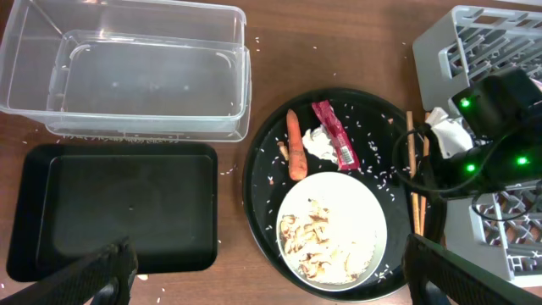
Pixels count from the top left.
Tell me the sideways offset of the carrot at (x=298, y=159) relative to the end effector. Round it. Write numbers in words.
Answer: Four centimetres to the right
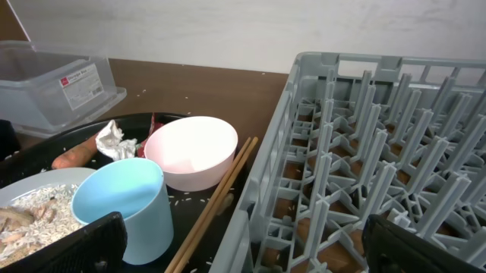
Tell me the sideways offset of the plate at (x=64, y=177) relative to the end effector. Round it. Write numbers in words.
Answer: Twenty-four centimetres to the left
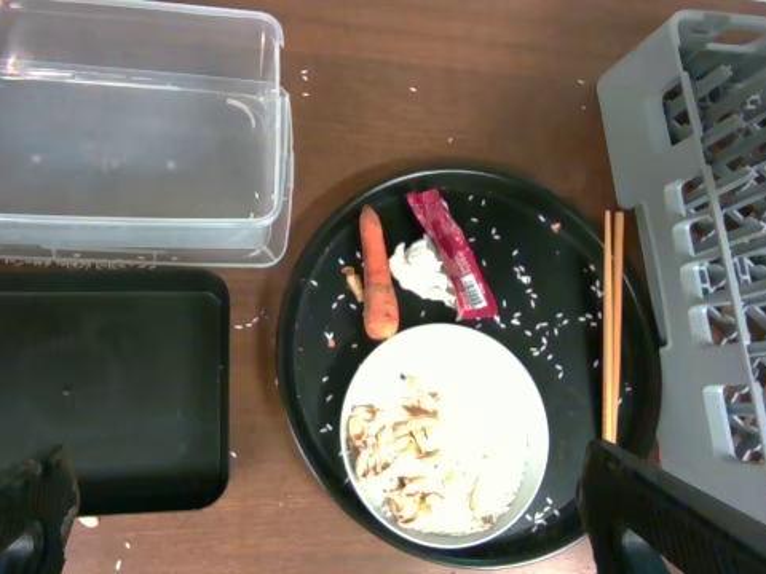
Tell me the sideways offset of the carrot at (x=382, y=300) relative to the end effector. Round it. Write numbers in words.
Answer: Four centimetres to the right
